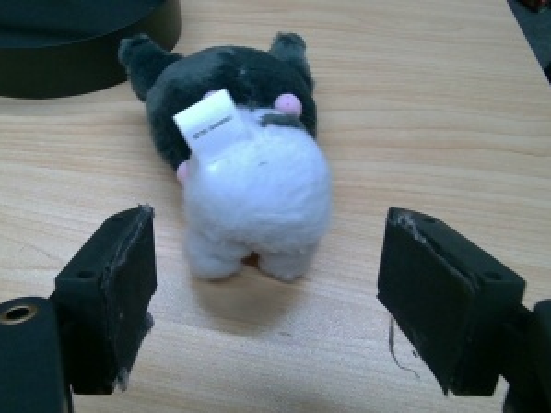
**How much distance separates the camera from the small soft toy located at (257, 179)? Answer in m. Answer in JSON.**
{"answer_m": 0.117}

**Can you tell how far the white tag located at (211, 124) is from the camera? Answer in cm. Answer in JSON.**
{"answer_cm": 11.8}

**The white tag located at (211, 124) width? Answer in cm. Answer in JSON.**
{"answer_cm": 1.7}

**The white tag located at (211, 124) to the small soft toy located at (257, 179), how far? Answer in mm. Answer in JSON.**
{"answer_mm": 21}

